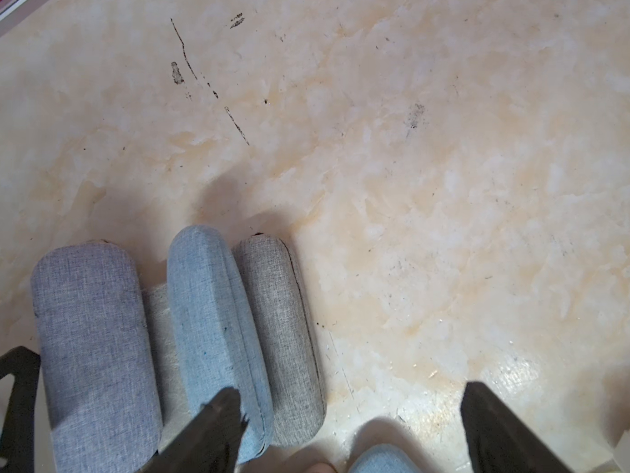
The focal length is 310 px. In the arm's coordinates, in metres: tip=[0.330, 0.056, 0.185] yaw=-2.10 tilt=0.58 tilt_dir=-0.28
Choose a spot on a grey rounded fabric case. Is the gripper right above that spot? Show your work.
Grey rounded fabric case: at (263, 256)
Going straight down, the gripper lands at: (382, 321)
Error right in the image ≈ -0.095 m
Error up in the image ≈ 0.051 m
Image right, in the arm's axes = (cos(yaw), sin(yaw)) = (cos(-2.10), sin(-2.10)) = (-0.505, -0.863)
Image up, in the arm's axes = (-sin(yaw), cos(yaw)) = (0.863, -0.505)
Move = error right × image right + error up × image up = -0.095 × (-0.505, -0.863) + 0.051 × (0.863, -0.505) = (0.092, 0.056) m
New position = tip + move = (0.330, 0.056) + (0.092, 0.056) = (0.422, 0.112) m
Length of the move = √(0.092² + 0.056²) = 0.108 m
Lined up (within 0.02 m)? 0.108 ≥ 0.02, so no
